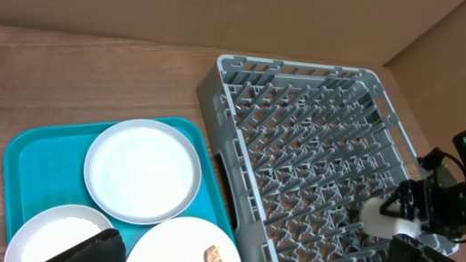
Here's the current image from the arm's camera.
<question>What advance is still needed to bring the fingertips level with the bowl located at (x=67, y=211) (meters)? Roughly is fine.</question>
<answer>0.24 meters</answer>
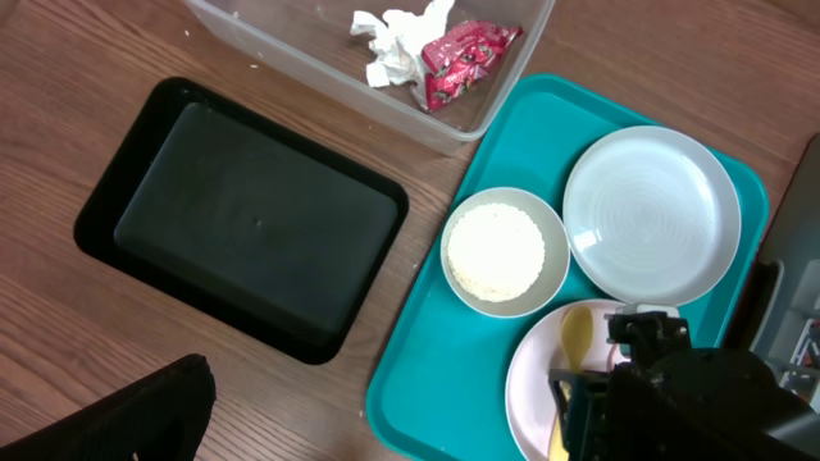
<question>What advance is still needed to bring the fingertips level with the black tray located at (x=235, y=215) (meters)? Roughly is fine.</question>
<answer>0.31 meters</answer>
